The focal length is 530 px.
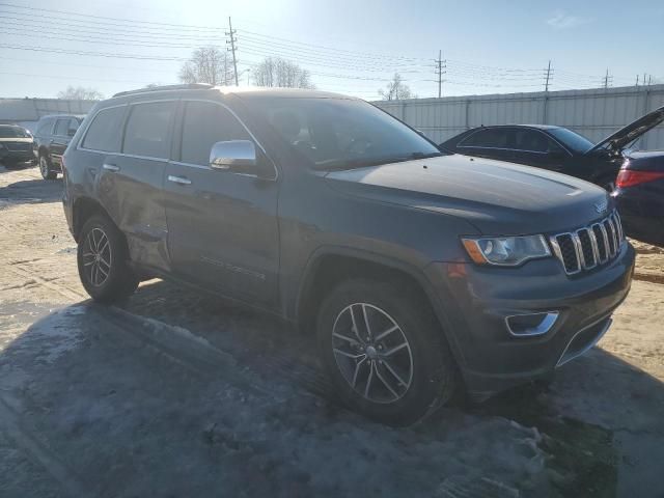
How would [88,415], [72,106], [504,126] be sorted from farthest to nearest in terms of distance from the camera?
[72,106], [504,126], [88,415]

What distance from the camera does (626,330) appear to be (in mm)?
3938

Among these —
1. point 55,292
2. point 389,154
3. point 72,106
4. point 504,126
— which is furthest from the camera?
point 72,106

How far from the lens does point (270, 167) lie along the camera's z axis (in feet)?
10.3

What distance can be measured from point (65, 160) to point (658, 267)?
6.30 metres

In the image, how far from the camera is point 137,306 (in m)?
4.76

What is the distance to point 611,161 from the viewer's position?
25.1 ft

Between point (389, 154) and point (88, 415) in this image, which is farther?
point (389, 154)

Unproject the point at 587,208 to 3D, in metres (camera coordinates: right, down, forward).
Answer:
(1.34, -0.21, 2.75)

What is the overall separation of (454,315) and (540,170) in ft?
5.11

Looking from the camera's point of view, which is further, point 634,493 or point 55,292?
point 55,292

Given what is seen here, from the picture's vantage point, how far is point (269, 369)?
11.5ft

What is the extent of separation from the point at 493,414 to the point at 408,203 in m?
1.31

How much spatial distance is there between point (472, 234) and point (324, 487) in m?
1.32

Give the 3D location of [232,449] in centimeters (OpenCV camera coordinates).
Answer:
(-50, 102, 267)

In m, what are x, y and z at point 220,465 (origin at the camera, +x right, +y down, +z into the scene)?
(-0.54, 1.04, 2.54)

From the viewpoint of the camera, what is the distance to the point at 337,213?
2.79 metres

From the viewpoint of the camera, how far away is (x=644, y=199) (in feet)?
15.0

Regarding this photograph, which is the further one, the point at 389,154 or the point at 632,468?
the point at 389,154

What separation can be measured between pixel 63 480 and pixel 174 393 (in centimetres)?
83

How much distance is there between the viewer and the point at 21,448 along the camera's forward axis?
8.89 feet

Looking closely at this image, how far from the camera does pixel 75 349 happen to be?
3889 mm

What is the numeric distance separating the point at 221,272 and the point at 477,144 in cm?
682
